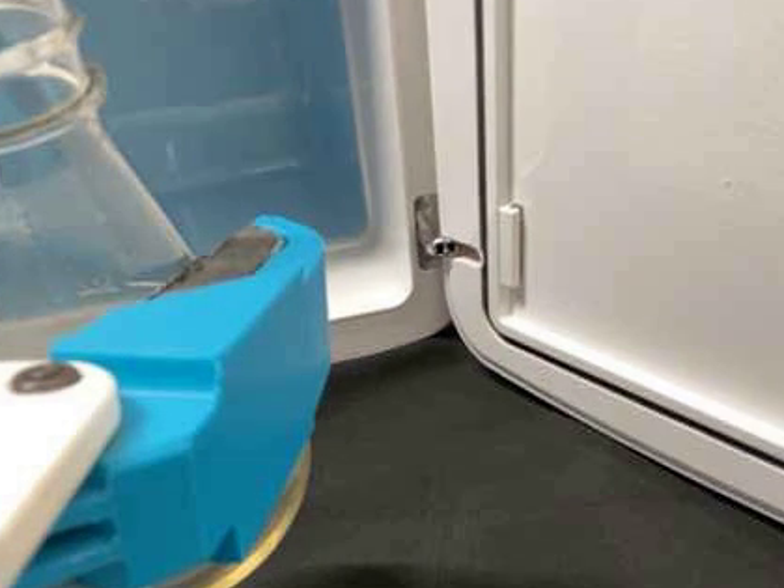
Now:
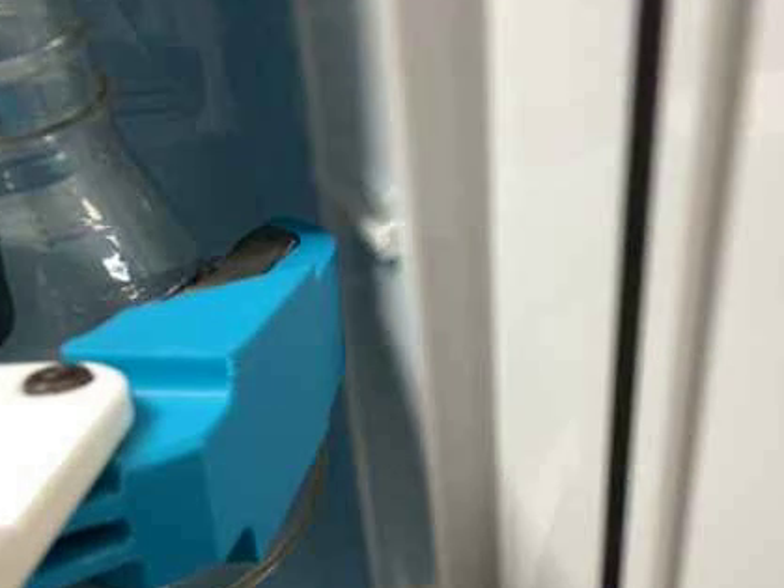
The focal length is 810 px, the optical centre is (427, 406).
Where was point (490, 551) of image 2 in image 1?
[426, 115]
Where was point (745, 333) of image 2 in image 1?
out of view
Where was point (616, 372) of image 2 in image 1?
out of view
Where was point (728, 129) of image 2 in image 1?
out of view
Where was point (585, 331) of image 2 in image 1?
out of view
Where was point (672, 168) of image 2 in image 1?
out of view
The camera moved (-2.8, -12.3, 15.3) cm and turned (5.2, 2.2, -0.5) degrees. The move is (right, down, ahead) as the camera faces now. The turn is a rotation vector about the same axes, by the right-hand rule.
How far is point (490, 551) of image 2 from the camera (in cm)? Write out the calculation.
In image 1: (426, 115)
Lens distortion: small
Corrected for the turn = (426, 115) rotated by (-5.2, -2.2, 0.5) degrees = (397, 195)
Disparity in y = 195 − 551 = -356 px
Pixels from centre = 195 − 406 = -211 px
Depth = (focal length × move down − pixels from centre × move ahead) ÷ disparity = (810 × (-12.3) − (-211) × 15.3) ÷ (-356) = (-9963 − (-3228.3)) ÷ (-356) = -6734.7 ÷ (-356) = 18.9 cm
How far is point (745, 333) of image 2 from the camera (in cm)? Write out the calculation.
In image 1: out of view, so can't triangulate
Estimated depth ≈ 12.7 cm
